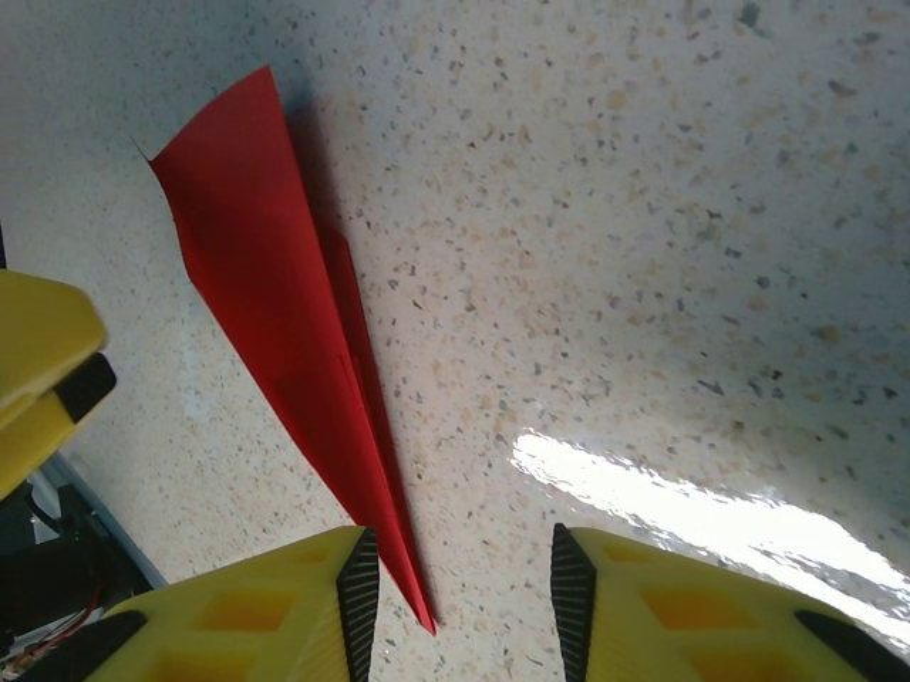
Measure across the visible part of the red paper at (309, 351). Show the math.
True span ≈ 19.6 cm
Edge pixels: (202, 111), (434, 631)
Apparent span = √((434 - 202)² + (631 - 111)²) = 569 px
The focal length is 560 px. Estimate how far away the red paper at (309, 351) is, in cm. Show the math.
Depth = focal length · true span / apparent span = 560 · 19.6 / 569 = 19.3 cm
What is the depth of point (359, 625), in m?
0.08
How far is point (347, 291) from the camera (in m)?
0.18
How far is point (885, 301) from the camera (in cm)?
9.1
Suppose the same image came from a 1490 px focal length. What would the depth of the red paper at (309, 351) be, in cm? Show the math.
Depth = focal length · true span / apparent span = 1490 · 19.6 / 569 = 51.3 cm
